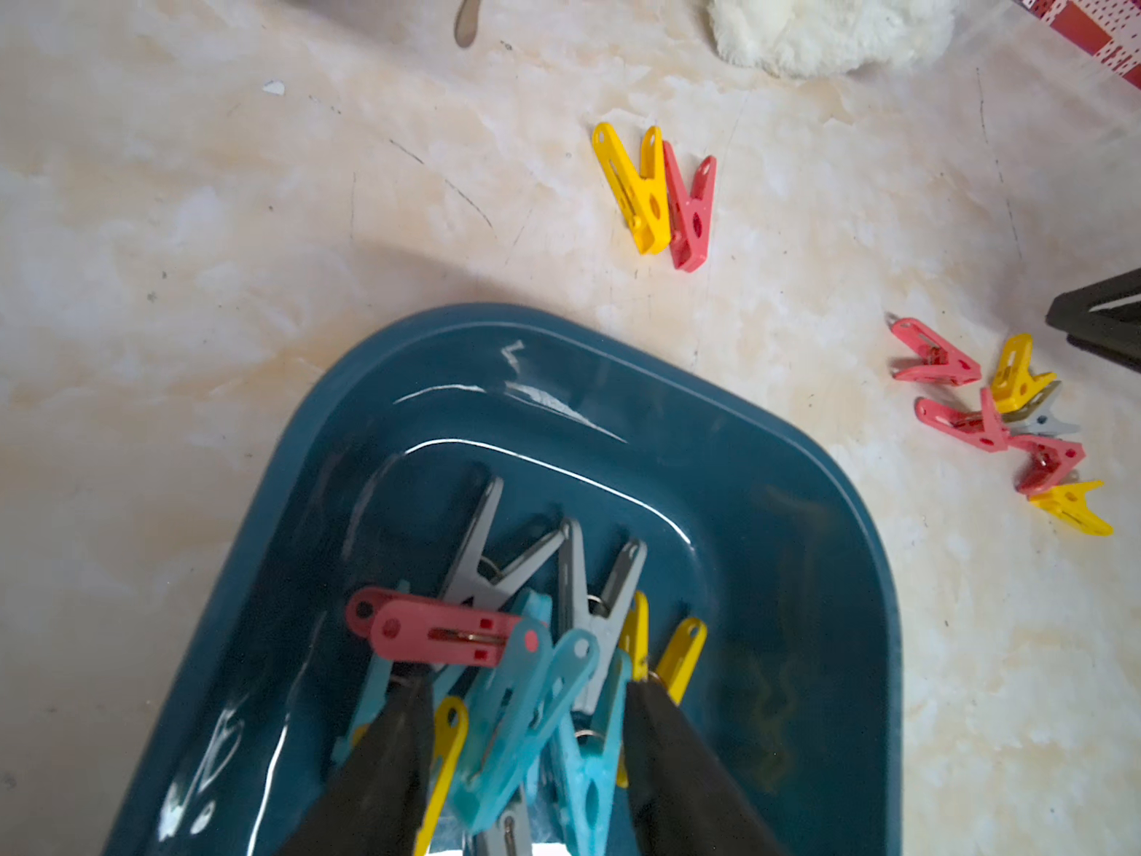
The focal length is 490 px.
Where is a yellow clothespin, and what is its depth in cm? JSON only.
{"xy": [1016, 387], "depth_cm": 27.1}
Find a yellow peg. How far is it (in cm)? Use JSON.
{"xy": [1064, 499], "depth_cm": 26.5}
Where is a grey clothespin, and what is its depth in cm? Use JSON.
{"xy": [583, 611], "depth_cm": 15.7}
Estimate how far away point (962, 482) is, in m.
0.257
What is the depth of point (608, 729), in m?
0.153
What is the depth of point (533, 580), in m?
0.164
